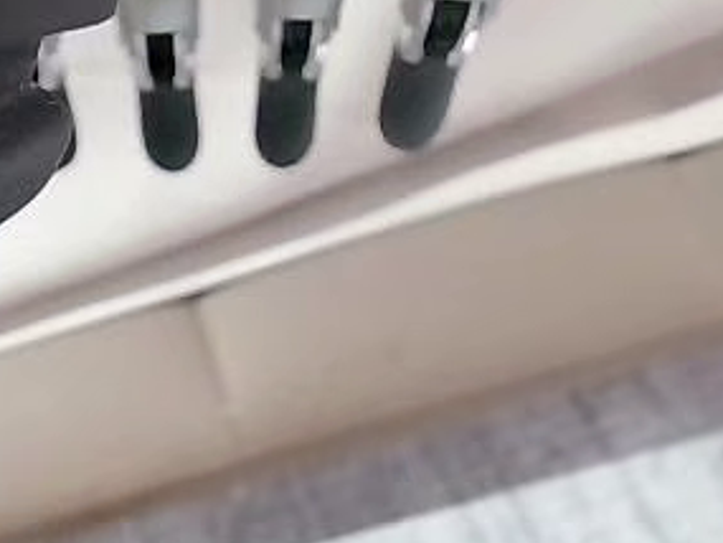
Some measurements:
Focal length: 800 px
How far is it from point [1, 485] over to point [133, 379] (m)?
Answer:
Roughly 0.078 metres
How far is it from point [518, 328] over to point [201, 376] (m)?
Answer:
Roughly 0.145 metres
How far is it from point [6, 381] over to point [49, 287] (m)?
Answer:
Roughly 0.057 metres
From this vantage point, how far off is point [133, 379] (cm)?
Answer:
Roughly 34.4 centimetres
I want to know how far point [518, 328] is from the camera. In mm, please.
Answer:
Roughly 391 millimetres
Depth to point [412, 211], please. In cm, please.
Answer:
Roughly 37.6 centimetres
